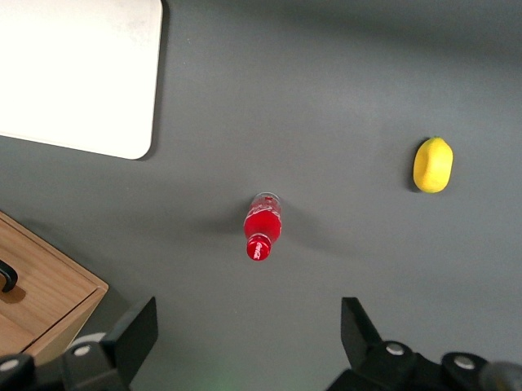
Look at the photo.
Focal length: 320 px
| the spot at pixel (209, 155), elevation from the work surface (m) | 0.00 |
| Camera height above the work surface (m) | 0.52 |
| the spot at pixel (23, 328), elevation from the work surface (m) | 0.17 |
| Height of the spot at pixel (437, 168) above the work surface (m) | 0.05 |
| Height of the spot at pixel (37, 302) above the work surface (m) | 0.12 |
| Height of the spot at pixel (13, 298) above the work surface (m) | 0.14 |
